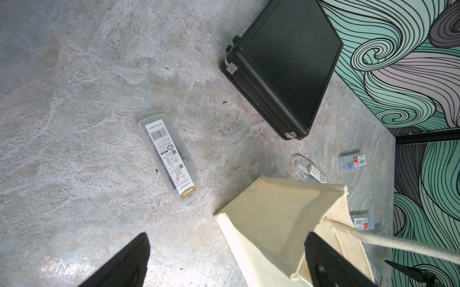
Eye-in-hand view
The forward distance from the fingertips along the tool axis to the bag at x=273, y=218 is 9 cm.
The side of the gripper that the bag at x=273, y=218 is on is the right.
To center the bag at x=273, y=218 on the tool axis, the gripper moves 6 cm right and 9 cm down.
